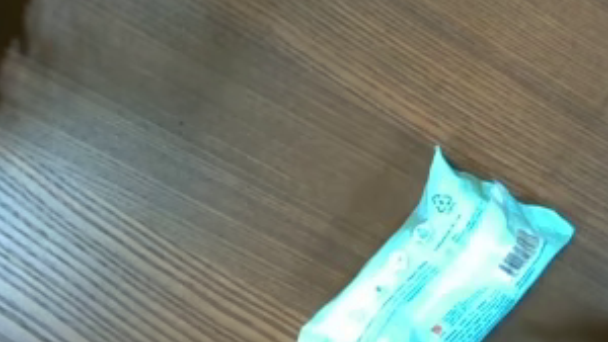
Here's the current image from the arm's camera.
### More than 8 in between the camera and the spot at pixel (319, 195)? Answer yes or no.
yes

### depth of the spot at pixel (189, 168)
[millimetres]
353

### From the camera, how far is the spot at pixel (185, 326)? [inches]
14.9

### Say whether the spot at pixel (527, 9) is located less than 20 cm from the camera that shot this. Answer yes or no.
no

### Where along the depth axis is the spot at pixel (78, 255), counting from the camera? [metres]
0.371

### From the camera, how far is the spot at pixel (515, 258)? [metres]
0.323

